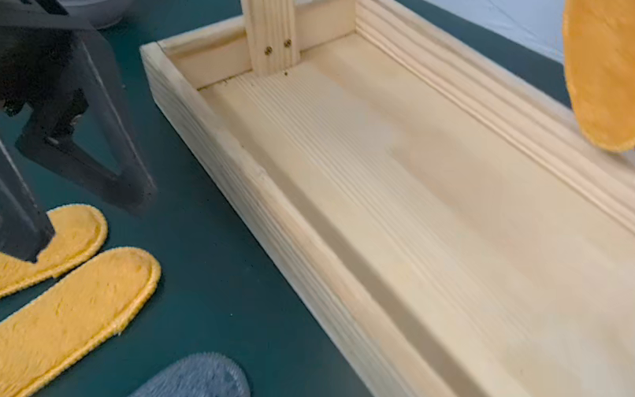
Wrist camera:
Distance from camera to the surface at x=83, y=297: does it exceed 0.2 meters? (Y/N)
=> Y
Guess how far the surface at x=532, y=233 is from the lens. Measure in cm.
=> Maybe 38.2 centimeters.
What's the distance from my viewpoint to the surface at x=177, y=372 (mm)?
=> It's 316 millimeters away.
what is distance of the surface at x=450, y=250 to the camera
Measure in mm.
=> Roughly 375 millimeters.
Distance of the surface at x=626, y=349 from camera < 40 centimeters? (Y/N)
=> Y
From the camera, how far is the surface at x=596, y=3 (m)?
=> Approximately 0.294 meters.
